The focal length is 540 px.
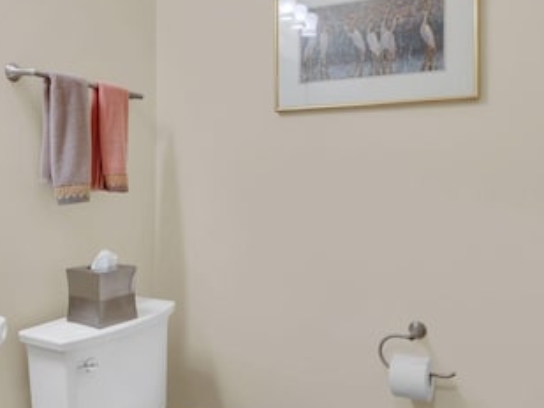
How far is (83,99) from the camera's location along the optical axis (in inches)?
62.8

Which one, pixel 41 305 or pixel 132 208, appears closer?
pixel 41 305

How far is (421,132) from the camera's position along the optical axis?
66.0 inches

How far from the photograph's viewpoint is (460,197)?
164 centimetres

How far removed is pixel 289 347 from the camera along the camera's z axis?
1881 mm

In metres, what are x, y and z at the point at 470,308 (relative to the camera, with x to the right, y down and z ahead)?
(0.58, 0.31, 1.64)

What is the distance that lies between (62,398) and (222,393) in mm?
700

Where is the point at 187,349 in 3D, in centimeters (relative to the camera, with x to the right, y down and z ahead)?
(-33, 55, 207)

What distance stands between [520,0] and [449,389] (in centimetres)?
114

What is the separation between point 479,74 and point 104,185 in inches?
46.4

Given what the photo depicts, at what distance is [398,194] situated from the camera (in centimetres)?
171

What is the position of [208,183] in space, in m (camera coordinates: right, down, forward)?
(-0.24, -0.08, 2.00)

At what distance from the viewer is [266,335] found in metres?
1.92

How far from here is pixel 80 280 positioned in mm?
1549

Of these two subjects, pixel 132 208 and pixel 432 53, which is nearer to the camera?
pixel 432 53

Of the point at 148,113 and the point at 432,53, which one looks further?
the point at 148,113

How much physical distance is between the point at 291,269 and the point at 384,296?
32 cm

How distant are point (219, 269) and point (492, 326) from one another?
3.01ft

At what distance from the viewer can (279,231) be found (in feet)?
6.18

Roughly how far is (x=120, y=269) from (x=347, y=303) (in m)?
0.73

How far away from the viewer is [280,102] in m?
1.85
